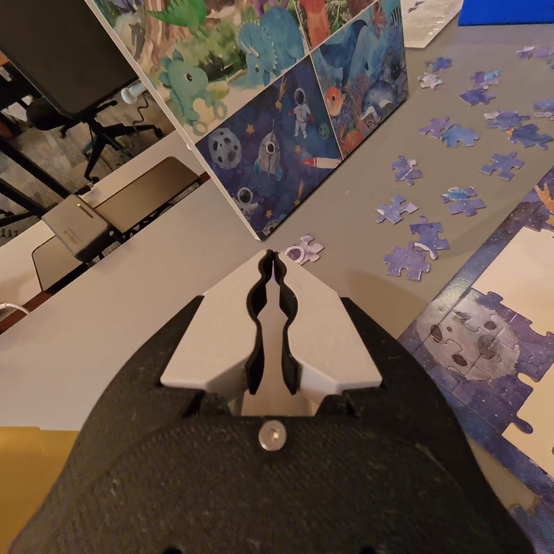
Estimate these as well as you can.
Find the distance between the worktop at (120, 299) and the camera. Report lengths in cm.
26.5 centimetres.
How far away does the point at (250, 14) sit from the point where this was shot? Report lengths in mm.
186 millimetres.
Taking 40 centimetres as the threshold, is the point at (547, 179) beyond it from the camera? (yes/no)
No.
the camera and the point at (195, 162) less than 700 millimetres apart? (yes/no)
Yes.
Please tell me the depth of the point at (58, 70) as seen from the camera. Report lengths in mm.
155 millimetres.
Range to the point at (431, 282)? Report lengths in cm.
20.1 centimetres.
